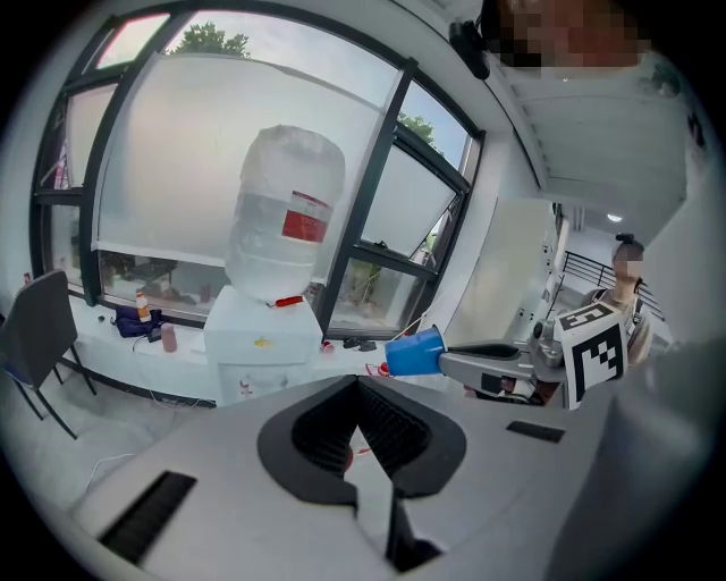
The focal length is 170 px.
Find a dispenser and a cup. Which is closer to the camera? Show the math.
Dispenser: at (264, 342), depth ≈ 37.1 cm
Cup: at (413, 354), depth ≈ 20.3 cm
Compare the depths: 20.3 < 37.1
Closer: cup
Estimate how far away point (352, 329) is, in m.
1.358
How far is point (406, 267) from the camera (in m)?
1.278
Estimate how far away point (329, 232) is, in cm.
98.2
